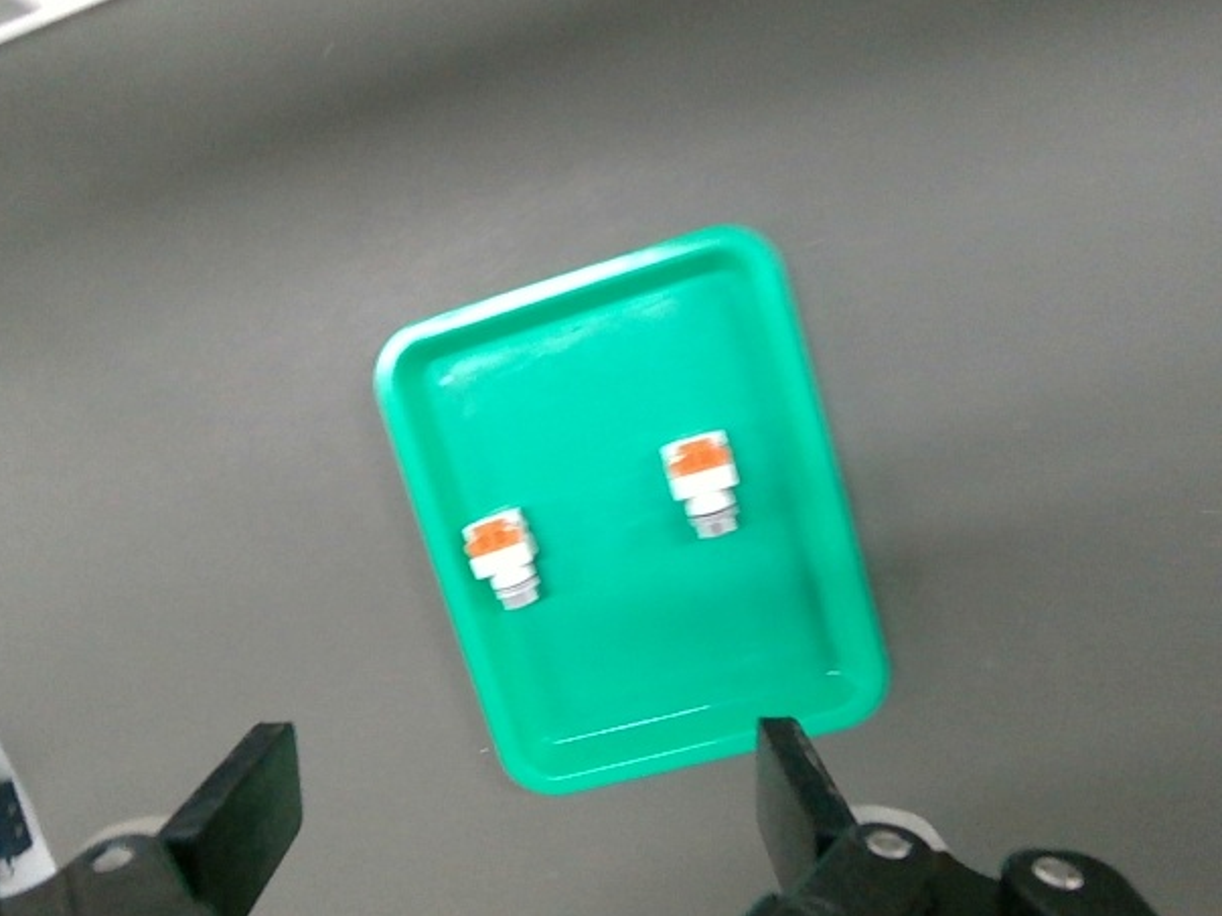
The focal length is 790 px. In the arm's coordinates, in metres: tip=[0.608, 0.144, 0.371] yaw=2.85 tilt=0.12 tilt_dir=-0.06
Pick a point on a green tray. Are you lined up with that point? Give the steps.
Green tray: pixel (536, 400)
Where the gripper would land: (629, 503)
Offset right in the image ≈ -0.061 m
Offset up in the image ≈ 0.070 m
Image right, in the arm's axes = (cos(yaw), sin(yaw)) = (cos(2.85), sin(2.85)) = (-0.958, 0.287)
Image up, in the arm's axes = (-sin(yaw), cos(yaw)) = (-0.287, -0.958)
Move = offset right × image right + offset up × image up = -0.061 × (-0.958, 0.287) + 0.070 × (-0.287, -0.958) = (0.038, -0.085) m
New position = tip + move = (0.608, 0.144) + (0.038, -0.085) = (0.646, 0.059) m
Distance to move = √(0.038² + (-0.085)²) = 0.093 m
Lined up (within 0.02 m)? 0.093 ≥ 0.02, so no
